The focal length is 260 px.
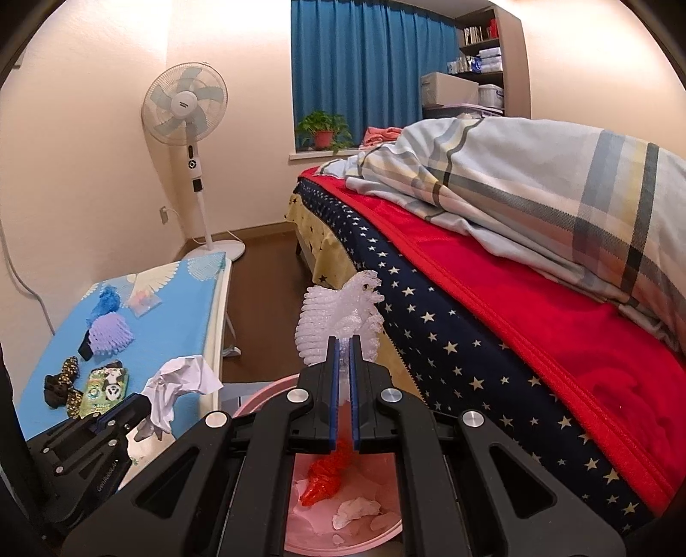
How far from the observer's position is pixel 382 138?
163.6 centimetres

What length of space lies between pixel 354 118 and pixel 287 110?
0.872m

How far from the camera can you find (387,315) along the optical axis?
291 millimetres

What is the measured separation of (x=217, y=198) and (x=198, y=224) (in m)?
0.211

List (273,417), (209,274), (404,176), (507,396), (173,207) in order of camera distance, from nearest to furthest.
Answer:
(273,417) < (507,396) < (404,176) < (209,274) < (173,207)

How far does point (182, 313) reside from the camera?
0.409 metres

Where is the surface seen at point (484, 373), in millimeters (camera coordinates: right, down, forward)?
(108, 70, 173)

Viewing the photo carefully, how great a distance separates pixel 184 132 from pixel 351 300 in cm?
135.9

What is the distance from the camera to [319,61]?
161.3cm

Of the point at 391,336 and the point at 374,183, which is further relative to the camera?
the point at 374,183

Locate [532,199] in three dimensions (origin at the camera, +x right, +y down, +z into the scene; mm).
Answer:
(201, -87, 217)

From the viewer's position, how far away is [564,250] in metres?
0.192

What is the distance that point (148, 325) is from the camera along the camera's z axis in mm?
381

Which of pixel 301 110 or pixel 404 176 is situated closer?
pixel 404 176

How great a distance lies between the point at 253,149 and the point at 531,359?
1609 millimetres

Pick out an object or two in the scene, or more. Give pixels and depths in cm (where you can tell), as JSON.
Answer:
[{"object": "white foam fruit net", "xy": [335, 325]}, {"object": "open pink bin", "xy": [266, 398]}, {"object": "red plastic scrap", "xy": [325, 476], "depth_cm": 39.3}]

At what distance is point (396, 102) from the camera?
195.7 cm

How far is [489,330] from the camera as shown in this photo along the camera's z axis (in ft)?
0.621
